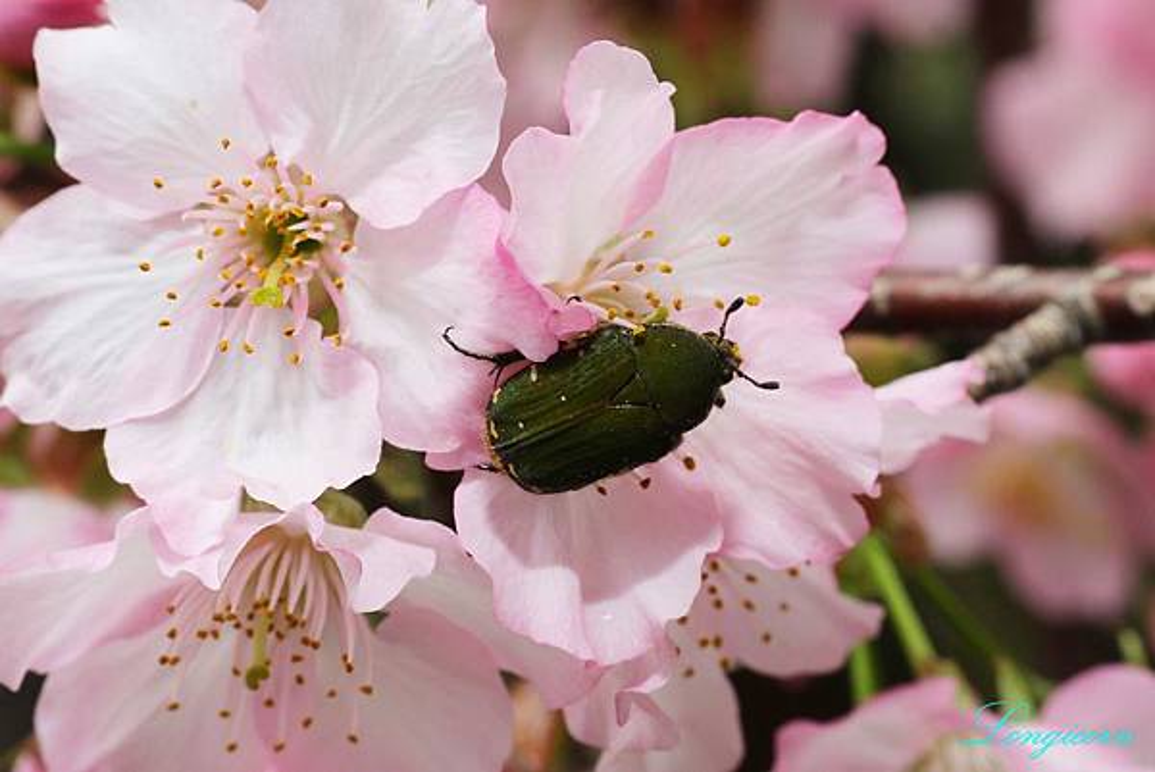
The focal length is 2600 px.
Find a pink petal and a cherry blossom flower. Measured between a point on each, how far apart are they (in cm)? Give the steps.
Pink petal: at (260, 424), depth ~ 13.7 cm
Cherry blossom flower: at (690, 262), depth ~ 14.0 cm
Offset in the image plane ~ 2.4 cm
Depth offset = 14.0 - 13.7 = 0.3 cm
Straight-line distance = sqrt(offset in the image plane**2 + depth offset**2) = sqrt(2.4**2 + 0.3**2) = 2.4 cm
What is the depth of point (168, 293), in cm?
14.2
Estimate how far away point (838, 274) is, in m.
0.139
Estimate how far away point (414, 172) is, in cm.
13.5
